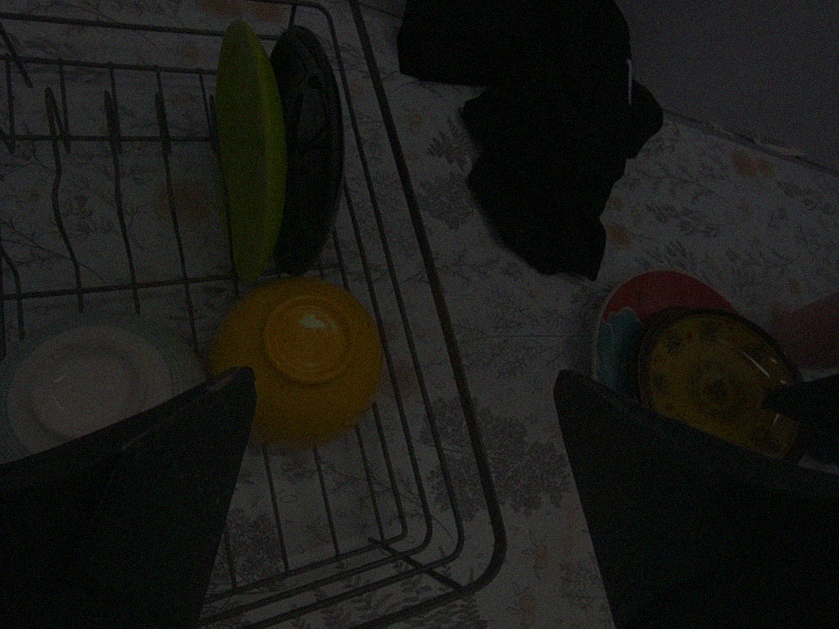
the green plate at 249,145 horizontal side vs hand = Left
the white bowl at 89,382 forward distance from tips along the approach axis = 5.0 centimeters
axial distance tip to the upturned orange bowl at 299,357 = 8.2 centimeters
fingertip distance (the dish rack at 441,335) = 26.0 centimeters
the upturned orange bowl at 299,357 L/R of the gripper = Left
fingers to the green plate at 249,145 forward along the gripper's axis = 17.0 centimeters
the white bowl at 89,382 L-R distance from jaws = Left by 15.2 centimeters
